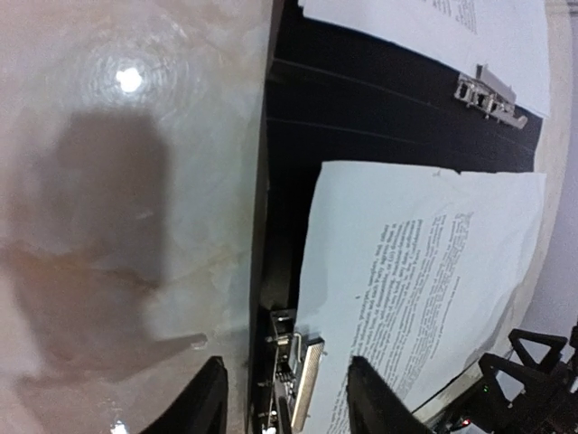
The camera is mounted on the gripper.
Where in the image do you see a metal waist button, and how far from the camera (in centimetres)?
There isn't a metal waist button in this view.
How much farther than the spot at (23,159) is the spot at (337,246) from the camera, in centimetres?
Around 5.5 centimetres deeper.
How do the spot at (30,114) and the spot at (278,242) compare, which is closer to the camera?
The spot at (30,114) sits closer.
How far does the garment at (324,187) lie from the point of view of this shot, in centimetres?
I can't tell, because I don't see any garment.
